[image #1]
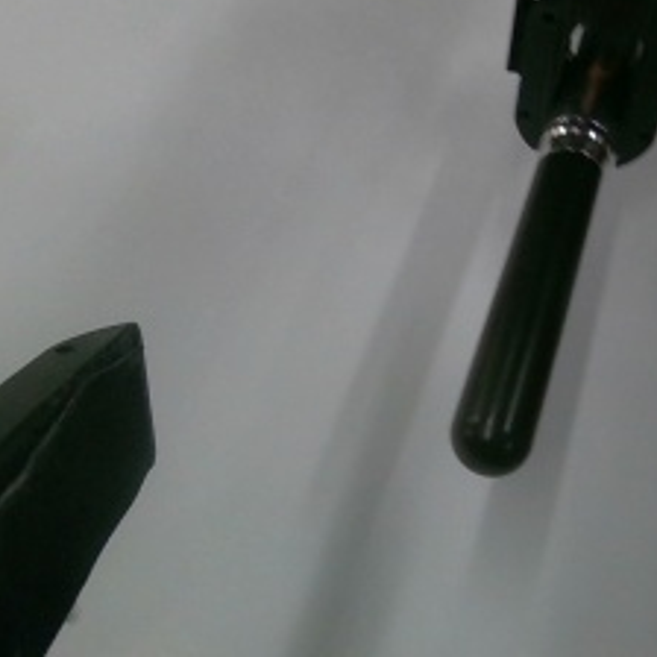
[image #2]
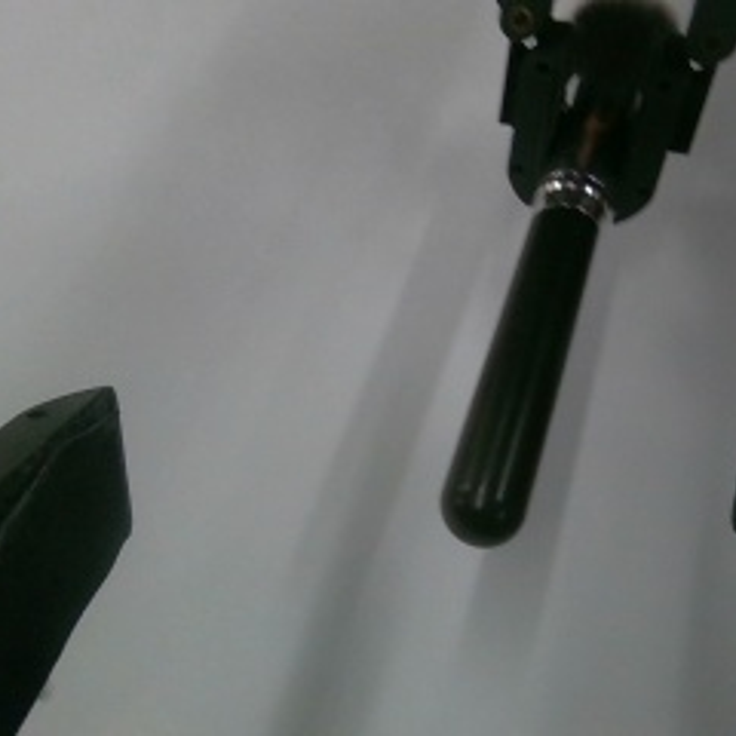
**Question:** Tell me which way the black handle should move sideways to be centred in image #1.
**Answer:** left

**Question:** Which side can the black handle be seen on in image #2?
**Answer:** right

